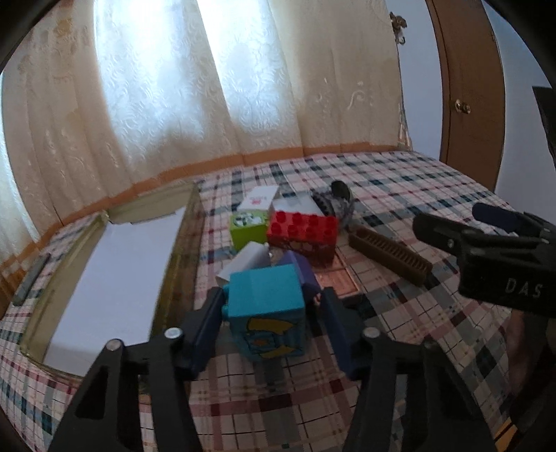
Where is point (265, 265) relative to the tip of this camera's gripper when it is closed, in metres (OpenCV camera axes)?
(-0.005, -0.012, 0.044)

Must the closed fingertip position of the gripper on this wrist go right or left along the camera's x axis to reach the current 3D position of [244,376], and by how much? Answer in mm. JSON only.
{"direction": "left", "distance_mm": 18}

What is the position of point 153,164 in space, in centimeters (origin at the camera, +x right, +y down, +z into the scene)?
(-28.6, -17.6, 43.4)

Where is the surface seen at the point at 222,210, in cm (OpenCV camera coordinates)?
(-7.7, -4.3, 32.4)

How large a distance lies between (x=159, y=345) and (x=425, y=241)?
149mm

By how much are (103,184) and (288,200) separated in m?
0.489

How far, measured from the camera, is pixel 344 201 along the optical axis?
9.34 inches

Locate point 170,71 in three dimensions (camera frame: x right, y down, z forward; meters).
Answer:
(-0.219, -0.357, 0.312)

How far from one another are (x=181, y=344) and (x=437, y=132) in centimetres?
95.7

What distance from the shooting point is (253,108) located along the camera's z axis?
399 mm

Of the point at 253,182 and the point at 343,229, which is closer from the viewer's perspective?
the point at 343,229

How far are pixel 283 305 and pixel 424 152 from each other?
32.73 inches

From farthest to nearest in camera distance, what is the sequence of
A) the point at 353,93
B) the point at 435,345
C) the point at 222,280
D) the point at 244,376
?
the point at 353,93 > the point at 222,280 > the point at 244,376 > the point at 435,345

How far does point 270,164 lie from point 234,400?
0.457m

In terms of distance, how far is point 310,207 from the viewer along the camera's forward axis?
251 millimetres

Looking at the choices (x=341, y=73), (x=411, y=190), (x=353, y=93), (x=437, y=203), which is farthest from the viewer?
(x=353, y=93)

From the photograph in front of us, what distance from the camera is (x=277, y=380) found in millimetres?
120

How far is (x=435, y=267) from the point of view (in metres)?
0.174

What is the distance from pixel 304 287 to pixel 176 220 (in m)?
0.243

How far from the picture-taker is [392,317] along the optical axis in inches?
5.68

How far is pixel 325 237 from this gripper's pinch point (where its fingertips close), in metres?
0.074

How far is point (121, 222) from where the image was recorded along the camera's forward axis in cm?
31.3

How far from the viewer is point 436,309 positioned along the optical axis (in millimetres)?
137

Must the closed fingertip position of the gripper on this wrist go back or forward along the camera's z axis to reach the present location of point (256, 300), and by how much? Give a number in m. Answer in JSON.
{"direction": "back", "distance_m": 0.028}

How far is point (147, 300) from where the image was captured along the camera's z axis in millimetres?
182

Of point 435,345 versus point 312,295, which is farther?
point 312,295

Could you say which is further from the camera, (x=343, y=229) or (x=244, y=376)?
(x=343, y=229)
